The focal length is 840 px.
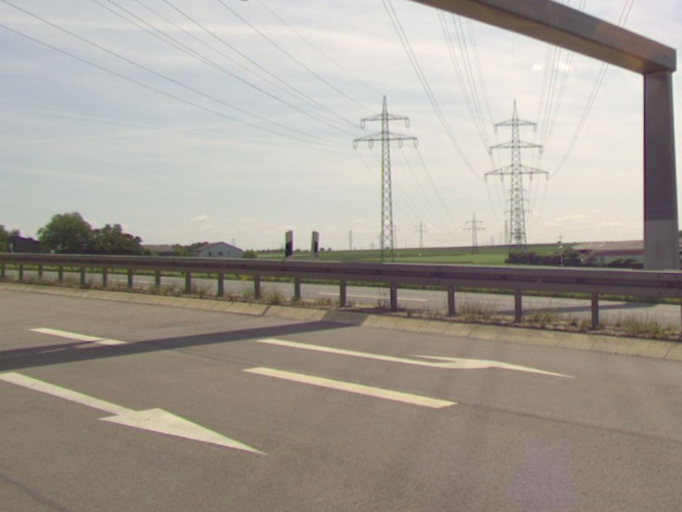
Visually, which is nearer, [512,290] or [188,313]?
[512,290]

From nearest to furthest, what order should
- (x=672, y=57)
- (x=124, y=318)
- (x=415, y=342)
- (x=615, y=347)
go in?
(x=615, y=347), (x=415, y=342), (x=124, y=318), (x=672, y=57)

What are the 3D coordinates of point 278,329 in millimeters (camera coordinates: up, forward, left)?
(-1065, 13189, 876)

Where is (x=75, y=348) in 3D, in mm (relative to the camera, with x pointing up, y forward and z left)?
(-1137, 11686, 3310)

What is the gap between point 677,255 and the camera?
2087cm

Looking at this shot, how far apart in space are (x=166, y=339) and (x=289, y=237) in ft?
12.8

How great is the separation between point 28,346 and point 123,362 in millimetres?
2446

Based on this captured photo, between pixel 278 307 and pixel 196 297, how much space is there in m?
3.97

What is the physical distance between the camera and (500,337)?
1079cm

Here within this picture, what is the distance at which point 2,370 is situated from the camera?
398 inches

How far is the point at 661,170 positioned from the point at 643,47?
324 centimetres

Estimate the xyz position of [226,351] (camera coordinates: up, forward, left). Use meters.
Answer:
(-1.13, 10.81, 1.34)

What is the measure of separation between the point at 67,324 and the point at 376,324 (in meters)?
5.59

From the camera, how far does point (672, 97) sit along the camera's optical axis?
2105 centimetres

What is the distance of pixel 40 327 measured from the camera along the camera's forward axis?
582 inches

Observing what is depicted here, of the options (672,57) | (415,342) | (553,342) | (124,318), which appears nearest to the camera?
(553,342)

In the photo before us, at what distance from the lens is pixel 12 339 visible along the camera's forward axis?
13.2 meters

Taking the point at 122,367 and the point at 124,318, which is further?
the point at 124,318

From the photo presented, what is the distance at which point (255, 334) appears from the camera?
41.5 ft

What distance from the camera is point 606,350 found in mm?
9458

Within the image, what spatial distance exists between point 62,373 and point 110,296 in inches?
408

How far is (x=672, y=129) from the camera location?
21.0 metres

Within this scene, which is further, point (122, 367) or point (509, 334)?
point (509, 334)
